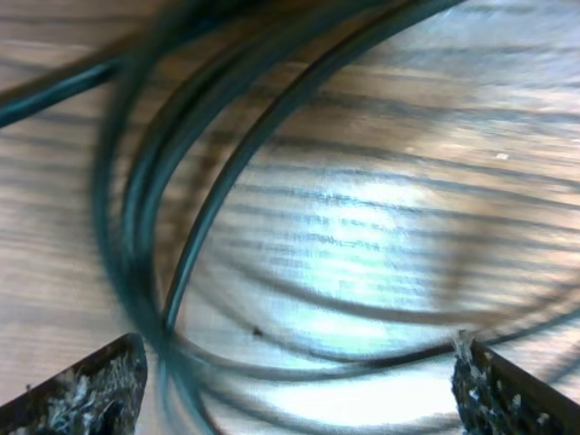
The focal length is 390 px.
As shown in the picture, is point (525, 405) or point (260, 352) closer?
point (525, 405)

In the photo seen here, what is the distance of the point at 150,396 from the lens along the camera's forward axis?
0.135 metres

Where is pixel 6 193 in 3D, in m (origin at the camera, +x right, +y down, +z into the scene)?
(-0.066, -0.005, 0.093)

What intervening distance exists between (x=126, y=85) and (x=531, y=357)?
0.124 m

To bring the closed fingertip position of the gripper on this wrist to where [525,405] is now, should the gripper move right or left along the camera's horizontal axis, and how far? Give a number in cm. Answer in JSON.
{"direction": "right", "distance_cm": 3.8}

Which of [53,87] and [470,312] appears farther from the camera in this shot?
[470,312]

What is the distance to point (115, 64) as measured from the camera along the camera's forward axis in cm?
7.5

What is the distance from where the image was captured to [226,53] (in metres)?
0.072

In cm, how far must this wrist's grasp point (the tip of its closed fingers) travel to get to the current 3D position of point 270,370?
3.1

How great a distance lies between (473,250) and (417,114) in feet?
0.122

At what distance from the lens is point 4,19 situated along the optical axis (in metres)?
0.072

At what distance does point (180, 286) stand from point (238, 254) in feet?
0.066

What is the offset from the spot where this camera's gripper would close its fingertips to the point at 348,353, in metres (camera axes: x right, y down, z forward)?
(0.015, 0.006, 0.019)

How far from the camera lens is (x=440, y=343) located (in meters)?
0.109

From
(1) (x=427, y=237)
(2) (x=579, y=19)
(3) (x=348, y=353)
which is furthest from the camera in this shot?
(3) (x=348, y=353)

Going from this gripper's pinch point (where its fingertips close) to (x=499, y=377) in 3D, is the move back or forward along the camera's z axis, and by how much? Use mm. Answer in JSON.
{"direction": "back", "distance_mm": 21}

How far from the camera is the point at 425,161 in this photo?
0.080 metres

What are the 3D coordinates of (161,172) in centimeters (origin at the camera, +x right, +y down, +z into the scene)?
(-2.8, -1.0, 8.6)

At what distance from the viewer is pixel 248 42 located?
0.231 ft

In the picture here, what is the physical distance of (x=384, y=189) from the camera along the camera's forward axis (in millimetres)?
84

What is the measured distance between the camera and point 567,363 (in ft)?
0.359

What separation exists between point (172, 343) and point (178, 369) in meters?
0.012

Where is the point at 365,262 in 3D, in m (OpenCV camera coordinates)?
(0.019, 0.011, 0.095)

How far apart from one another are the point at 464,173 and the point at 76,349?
12.2 centimetres

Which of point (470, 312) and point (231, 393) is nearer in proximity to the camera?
point (470, 312)

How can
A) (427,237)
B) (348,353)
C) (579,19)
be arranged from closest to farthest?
(579,19) → (427,237) → (348,353)
